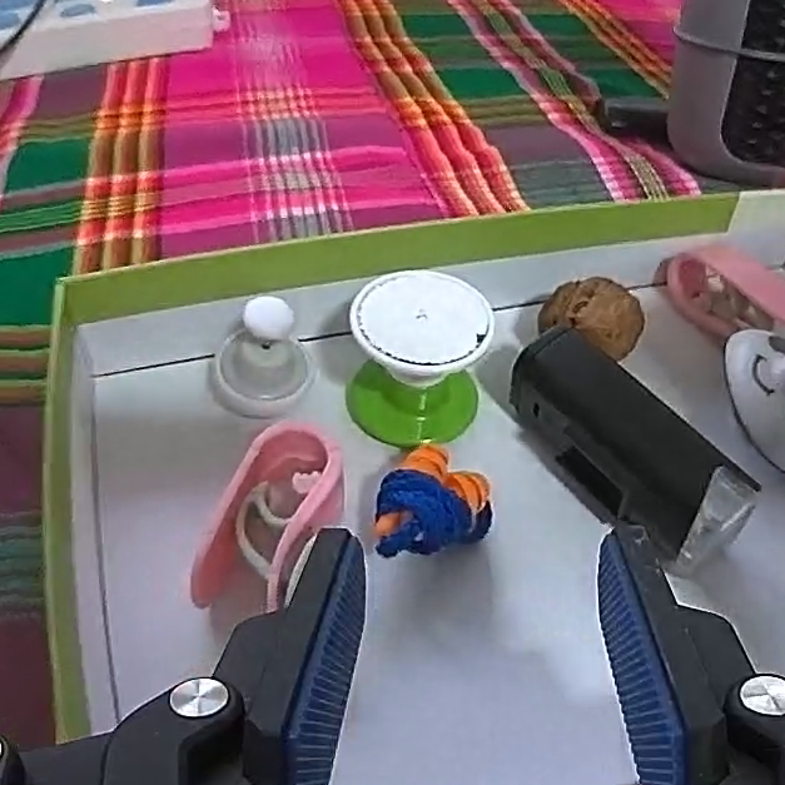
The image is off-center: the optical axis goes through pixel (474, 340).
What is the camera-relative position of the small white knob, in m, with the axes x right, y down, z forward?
(-0.052, 0.000, 0.181)

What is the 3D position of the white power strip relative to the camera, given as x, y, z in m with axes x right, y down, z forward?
(-0.183, -0.158, 0.322)

